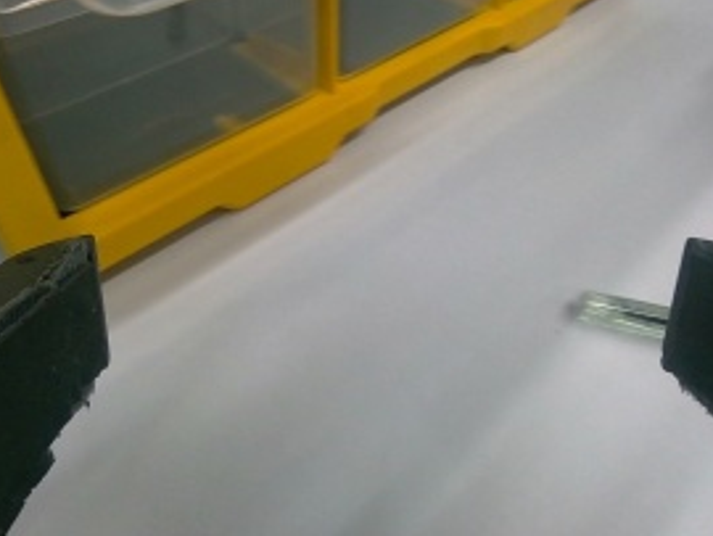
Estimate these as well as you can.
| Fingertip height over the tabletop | 74 mm. |
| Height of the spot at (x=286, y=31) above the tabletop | 59 mm. |
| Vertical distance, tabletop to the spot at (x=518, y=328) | 0 mm. |
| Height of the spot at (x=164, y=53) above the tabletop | 70 mm. |
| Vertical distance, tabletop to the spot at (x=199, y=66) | 61 mm. |
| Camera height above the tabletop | 160 mm. |
